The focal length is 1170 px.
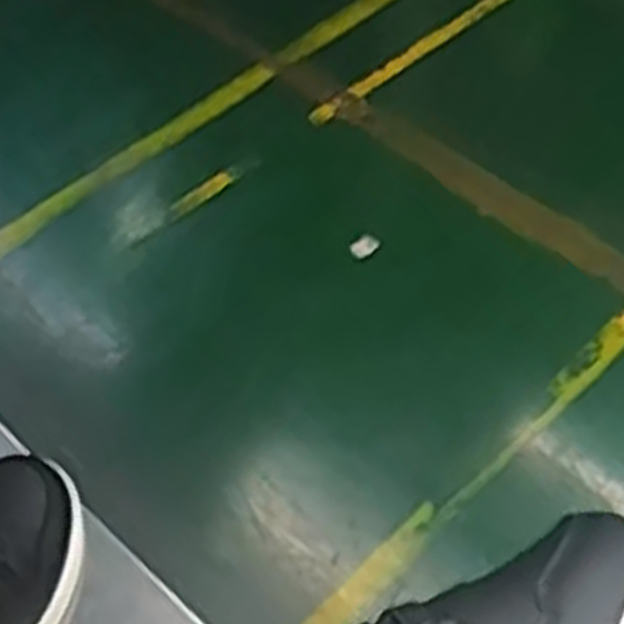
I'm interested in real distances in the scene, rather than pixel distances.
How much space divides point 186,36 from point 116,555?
48.2cm

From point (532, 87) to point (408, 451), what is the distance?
0.613 meters

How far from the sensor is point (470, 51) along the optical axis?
4.106ft

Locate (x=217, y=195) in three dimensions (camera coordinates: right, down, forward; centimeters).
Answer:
(-6.9, -8.5, 83.7)

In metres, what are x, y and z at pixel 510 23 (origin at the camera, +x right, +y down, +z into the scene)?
(0.210, -0.306, 1.234)

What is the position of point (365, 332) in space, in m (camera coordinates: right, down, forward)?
(0.036, 0.013, 0.804)

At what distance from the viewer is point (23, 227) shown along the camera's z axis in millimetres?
813

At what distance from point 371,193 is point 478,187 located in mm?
79

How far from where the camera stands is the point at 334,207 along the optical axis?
833 millimetres

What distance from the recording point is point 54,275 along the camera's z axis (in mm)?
789

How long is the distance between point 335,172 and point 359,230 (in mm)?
55

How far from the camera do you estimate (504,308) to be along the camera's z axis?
2.649 feet

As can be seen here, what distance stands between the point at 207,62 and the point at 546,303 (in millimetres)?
336

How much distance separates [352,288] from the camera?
81.2cm

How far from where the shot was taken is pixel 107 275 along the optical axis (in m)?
0.793

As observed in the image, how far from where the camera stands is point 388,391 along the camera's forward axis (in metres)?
0.793

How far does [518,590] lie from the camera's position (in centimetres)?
31.8

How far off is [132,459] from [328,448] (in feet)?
0.422
